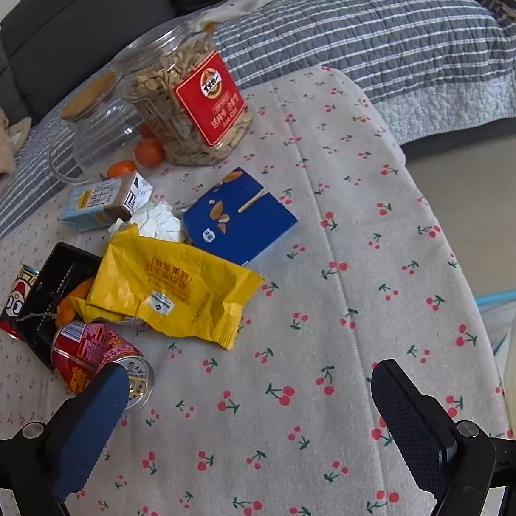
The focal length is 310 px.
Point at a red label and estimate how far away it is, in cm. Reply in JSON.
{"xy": [209, 96], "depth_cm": 25.7}
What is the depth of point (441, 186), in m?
0.540
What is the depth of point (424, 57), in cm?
32.4
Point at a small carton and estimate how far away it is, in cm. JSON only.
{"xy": [96, 205], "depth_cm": 29.4}
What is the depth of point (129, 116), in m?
0.298
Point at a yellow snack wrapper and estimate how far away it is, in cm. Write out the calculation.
Pixel: (186, 291)
Opposite edges: (158, 330), (191, 246)
Apparent size = sqrt((191 - 158)**2 + (330 - 246)**2) = 90 px
Real size ~ 6.4 cm
Distance = focal length * real size / apparent size = 310 * 6.4 / 90 = 22.0 cm
